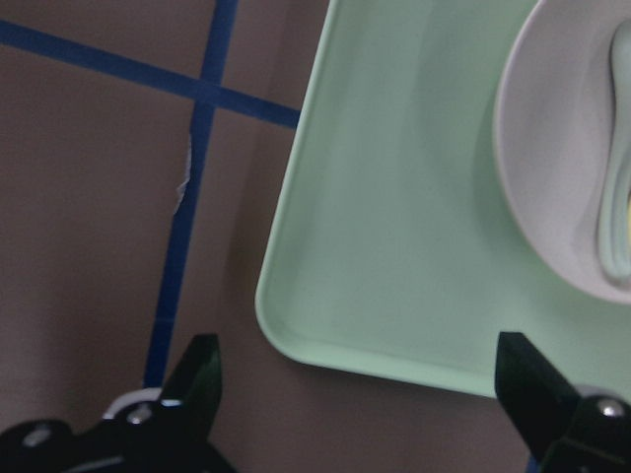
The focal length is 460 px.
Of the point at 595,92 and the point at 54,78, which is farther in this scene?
the point at 595,92

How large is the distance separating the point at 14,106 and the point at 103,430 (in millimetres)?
163

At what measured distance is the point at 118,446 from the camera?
91 millimetres

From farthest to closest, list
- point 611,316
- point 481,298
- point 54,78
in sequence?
point 611,316 → point 481,298 → point 54,78

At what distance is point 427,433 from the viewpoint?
0.270 meters

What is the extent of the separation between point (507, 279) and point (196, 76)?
20.0 centimetres

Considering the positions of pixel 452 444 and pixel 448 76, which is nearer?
pixel 448 76

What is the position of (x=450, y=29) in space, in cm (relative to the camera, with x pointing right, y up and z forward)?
(6.4, 10.5, 23.5)

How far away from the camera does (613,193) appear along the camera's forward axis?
26.4cm

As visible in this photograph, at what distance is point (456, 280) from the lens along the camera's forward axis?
260mm

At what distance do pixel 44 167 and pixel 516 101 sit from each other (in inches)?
9.06

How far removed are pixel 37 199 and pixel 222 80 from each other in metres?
0.099

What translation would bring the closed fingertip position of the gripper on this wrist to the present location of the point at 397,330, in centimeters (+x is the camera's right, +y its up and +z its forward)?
(3.0, -1.5, 9.7)

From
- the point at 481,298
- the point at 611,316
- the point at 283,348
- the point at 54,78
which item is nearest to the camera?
the point at 54,78

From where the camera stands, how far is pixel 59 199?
209 mm

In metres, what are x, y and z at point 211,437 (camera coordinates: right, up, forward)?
(-0.058, -0.105, 0.239)

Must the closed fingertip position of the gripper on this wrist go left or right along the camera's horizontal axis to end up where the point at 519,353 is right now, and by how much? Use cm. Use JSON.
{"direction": "right", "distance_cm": 4.3}

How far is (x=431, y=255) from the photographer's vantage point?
0.834ft

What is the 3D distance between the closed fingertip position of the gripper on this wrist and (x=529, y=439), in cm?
6.0

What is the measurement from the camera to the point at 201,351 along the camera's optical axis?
0.435ft

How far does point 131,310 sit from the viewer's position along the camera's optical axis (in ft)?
0.735

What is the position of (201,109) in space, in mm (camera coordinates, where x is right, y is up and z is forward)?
(-57, 58, 215)

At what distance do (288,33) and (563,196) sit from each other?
0.175 m

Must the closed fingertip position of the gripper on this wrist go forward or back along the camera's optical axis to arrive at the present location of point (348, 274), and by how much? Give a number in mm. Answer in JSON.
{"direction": "forward", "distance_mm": 86}

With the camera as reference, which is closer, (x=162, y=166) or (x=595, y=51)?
(x=162, y=166)

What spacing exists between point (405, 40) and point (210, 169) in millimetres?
116

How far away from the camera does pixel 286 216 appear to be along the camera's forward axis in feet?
0.761
